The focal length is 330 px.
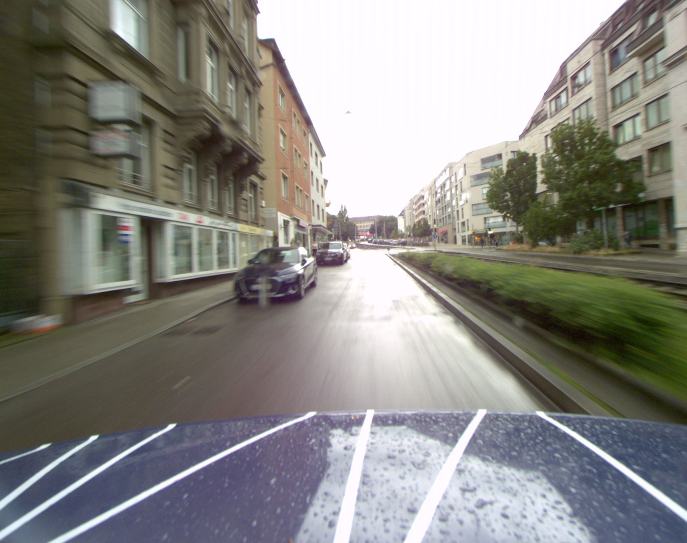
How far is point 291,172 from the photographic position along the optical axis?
25249 millimetres

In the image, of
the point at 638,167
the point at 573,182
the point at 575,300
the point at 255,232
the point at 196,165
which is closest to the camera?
the point at 575,300

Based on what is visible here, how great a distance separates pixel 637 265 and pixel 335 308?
1894 cm

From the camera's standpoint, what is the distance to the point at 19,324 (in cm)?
675

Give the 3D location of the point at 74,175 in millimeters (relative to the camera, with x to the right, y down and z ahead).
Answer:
(-5256, -1916, 6883)

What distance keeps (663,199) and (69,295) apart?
30.3 meters

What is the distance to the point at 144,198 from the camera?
29.2 ft

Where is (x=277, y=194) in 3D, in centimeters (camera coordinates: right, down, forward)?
(-417, -500, 2140)

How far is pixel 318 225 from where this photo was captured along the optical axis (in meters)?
33.8

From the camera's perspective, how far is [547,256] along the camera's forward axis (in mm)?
27253

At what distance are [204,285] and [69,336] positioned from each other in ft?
16.6

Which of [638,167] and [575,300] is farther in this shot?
[638,167]

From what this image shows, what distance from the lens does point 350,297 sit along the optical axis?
9.89 m

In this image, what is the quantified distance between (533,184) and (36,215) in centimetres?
3601

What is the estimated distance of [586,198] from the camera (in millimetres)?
21175

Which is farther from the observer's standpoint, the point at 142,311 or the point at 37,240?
the point at 142,311

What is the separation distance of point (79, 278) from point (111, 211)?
4.85ft

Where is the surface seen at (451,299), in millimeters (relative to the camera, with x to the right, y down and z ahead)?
(2868, 718, 8504)

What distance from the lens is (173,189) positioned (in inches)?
401

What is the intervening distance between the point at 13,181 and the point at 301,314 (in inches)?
242

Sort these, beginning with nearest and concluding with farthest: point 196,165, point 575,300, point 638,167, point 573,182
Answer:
point 575,300, point 196,165, point 638,167, point 573,182

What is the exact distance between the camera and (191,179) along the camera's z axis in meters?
11.5

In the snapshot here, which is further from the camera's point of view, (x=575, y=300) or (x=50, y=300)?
(x=50, y=300)
